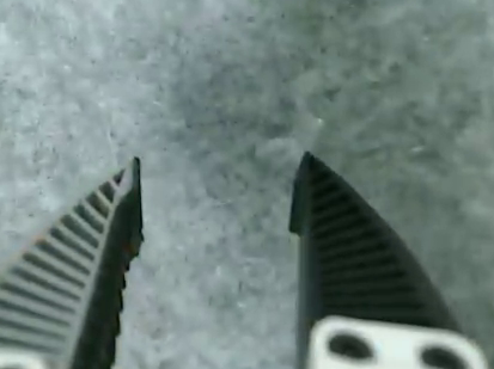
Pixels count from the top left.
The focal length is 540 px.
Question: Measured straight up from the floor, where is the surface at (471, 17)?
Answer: 0 mm

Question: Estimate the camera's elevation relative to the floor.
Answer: 152 mm

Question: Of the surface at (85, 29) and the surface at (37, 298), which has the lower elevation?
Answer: the surface at (85, 29)

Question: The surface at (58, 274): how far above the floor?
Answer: 63 mm

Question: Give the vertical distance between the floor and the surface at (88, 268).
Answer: 61 mm

